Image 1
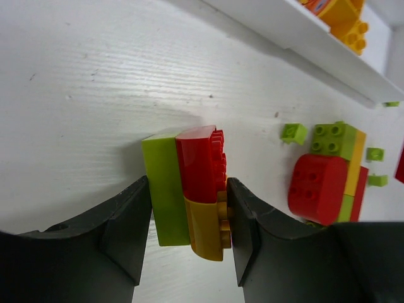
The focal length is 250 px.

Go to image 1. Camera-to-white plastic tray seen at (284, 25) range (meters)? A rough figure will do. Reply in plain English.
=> 0.18 m or so.
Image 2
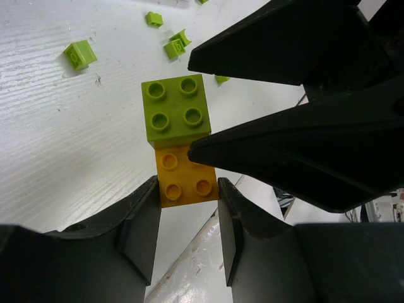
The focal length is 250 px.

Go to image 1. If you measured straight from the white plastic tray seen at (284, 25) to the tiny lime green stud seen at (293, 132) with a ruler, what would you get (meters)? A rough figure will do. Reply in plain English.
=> roughly 0.09 m
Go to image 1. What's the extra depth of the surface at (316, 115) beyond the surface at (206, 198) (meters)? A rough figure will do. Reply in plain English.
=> Roughly 0.13 m.
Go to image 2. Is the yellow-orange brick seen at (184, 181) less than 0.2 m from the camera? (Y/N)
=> Y
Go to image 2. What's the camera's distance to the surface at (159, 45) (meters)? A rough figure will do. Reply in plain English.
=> The camera is 0.26 m from the surface at (159, 45).
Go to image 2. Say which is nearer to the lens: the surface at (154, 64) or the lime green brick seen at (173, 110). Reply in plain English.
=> That's the lime green brick seen at (173, 110).
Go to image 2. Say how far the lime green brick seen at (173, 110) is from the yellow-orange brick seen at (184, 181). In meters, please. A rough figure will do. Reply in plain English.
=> I'd say 0.04 m.
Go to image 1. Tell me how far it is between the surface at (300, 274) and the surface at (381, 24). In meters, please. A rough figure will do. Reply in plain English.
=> Roughly 0.36 m in a straight line.
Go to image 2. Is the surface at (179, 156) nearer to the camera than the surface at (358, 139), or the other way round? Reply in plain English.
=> The surface at (358, 139), by the look of it.
